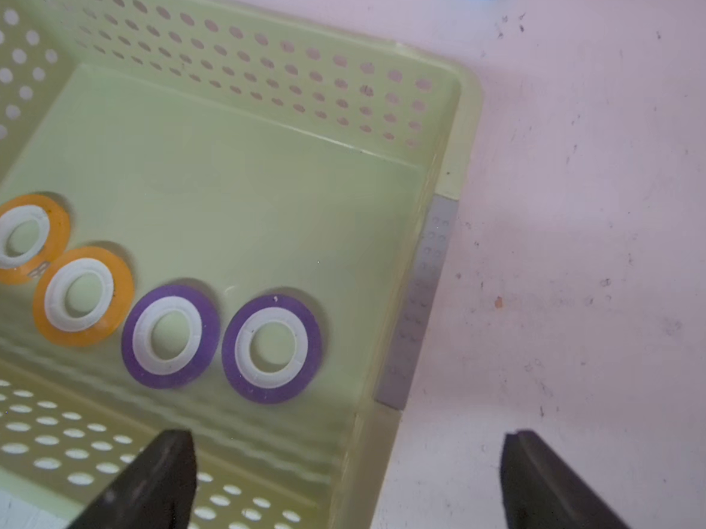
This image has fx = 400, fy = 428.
### How far in front of the tool tip does the orange tape roll at [64, 329] sit along the approach axis, ignoring sideways offset?
A. 25.5 centimetres
B. 122.5 centimetres
C. 11.6 centimetres
D. 55.9 centimetres
C.

### Please say if the orange tape roll at [64, 329] is on the left or right of the tool.
A. right
B. left
B.

